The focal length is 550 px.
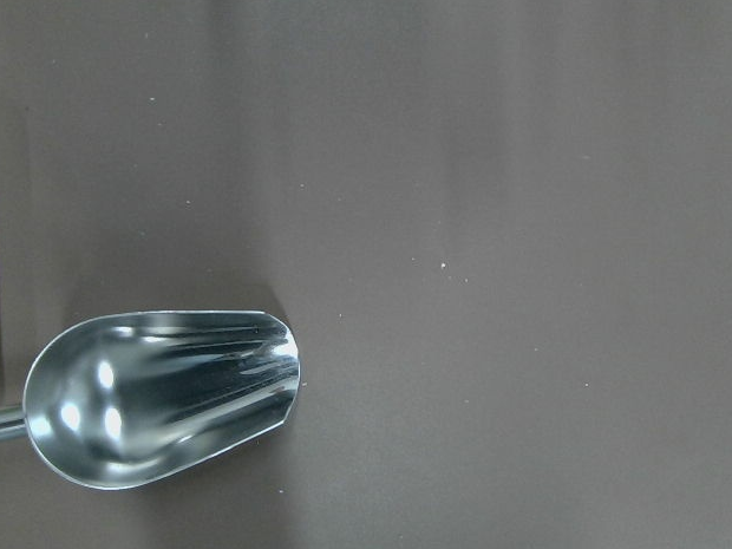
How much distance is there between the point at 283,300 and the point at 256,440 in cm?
9.0

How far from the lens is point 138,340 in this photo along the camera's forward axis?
30.6 cm

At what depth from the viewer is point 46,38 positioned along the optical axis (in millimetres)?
317

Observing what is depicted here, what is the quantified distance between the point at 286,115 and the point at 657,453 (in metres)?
0.316

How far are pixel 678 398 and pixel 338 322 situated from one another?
22.2cm

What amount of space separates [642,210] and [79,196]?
0.341m

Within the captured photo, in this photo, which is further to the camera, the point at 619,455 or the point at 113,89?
the point at 619,455

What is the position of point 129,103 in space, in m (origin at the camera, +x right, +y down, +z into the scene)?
(-0.140, -0.101, 0.322)

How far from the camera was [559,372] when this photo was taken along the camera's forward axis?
343 mm

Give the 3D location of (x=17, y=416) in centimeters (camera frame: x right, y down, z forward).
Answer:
(-18.7, 7.6, 29.2)

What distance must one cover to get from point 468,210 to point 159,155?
0.616ft

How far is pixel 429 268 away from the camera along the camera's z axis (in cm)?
33.5

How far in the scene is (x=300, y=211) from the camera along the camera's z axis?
330 millimetres

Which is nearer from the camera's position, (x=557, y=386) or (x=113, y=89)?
(x=113, y=89)

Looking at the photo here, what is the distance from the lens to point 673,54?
12.92 inches

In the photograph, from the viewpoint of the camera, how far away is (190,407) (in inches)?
12.40

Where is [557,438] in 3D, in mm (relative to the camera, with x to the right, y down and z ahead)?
(122, 104, 347)

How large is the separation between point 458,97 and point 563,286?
132mm

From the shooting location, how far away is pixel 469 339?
340 mm

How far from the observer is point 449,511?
1.145 ft
